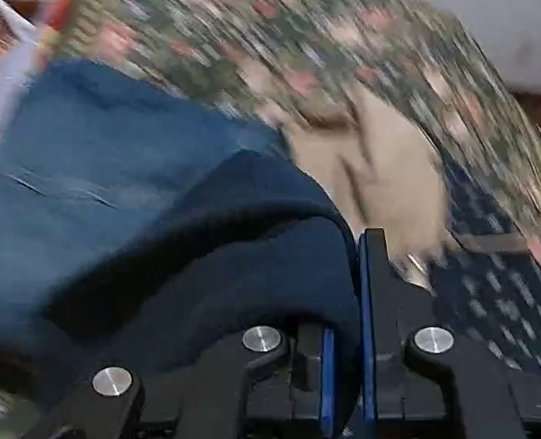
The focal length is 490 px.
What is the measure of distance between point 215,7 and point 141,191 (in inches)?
15.37

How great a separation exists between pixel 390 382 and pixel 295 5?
730 mm

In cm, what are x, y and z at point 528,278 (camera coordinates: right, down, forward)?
(22.3, 6.1, 38.2)

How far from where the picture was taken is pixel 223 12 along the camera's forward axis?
0.631 metres

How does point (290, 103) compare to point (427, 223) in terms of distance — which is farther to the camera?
point (290, 103)

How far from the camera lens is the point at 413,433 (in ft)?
0.249

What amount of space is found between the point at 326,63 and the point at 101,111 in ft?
1.177

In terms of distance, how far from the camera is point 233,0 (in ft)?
2.149

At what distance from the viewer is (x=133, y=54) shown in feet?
1.793

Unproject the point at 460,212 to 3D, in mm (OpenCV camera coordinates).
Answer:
(175, -3, 427)

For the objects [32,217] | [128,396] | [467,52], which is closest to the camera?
[128,396]

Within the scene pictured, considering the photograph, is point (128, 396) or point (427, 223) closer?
point (128, 396)

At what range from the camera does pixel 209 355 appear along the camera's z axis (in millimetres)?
86

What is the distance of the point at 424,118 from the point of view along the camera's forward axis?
1.923 ft

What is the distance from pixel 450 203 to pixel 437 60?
0.309 metres

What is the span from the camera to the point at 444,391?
0.252 ft

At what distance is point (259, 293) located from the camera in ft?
0.332

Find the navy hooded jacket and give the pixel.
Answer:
[224, 238]
